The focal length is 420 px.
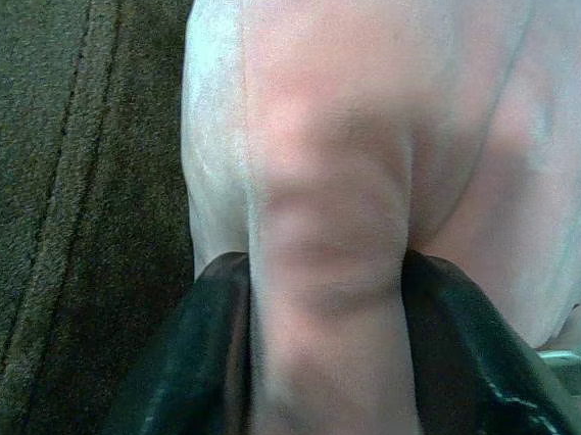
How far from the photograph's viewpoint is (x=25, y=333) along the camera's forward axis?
0.325 ft

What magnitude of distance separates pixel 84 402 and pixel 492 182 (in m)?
0.116

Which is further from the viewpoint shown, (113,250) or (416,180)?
(113,250)

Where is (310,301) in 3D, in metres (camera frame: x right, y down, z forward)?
(0.004, 0.016, 0.078)

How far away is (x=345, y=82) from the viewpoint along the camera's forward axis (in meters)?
0.077

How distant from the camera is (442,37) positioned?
0.276 ft

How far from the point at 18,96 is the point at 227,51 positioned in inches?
2.66

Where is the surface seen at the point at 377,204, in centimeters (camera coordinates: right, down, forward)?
(1.7, -0.2, 8.0)

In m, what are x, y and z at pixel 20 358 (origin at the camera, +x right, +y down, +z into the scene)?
(-0.063, 0.033, 0.098)

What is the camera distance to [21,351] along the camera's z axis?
3.86 inches

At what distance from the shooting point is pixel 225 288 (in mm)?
76

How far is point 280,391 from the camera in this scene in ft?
0.247

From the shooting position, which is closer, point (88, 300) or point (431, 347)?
point (431, 347)

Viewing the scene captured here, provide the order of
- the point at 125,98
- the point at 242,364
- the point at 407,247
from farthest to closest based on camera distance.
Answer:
1. the point at 125,98
2. the point at 407,247
3. the point at 242,364

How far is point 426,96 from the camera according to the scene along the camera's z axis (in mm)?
82

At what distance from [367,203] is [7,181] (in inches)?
3.60

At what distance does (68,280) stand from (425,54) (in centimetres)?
9.9

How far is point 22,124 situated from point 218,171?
0.062 metres

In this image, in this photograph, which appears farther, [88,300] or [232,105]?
[88,300]

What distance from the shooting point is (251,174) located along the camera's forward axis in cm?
8.1

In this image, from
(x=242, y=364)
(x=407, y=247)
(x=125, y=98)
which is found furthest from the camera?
(x=125, y=98)

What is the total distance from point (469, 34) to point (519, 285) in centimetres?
7.3

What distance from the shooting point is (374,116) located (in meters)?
0.078
